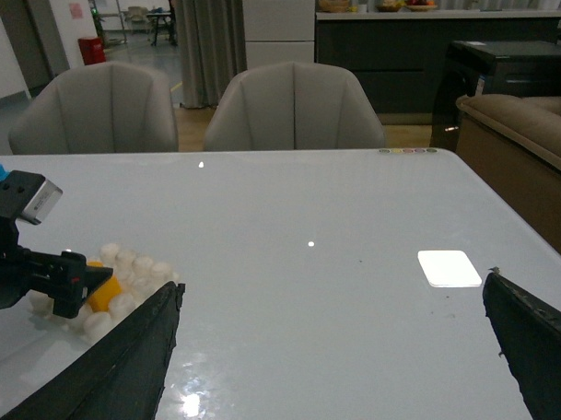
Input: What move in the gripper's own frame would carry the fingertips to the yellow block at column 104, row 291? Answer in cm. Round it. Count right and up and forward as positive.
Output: (-22, -22, 23)
